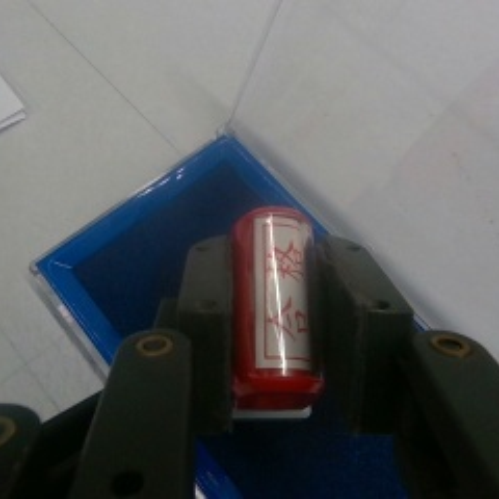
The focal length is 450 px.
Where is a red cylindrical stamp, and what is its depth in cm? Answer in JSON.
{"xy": [279, 383], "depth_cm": 8.6}
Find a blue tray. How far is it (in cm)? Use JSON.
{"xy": [111, 273], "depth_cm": 14.7}
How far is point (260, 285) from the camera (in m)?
0.093
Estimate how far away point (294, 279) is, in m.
0.094
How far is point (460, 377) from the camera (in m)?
0.063
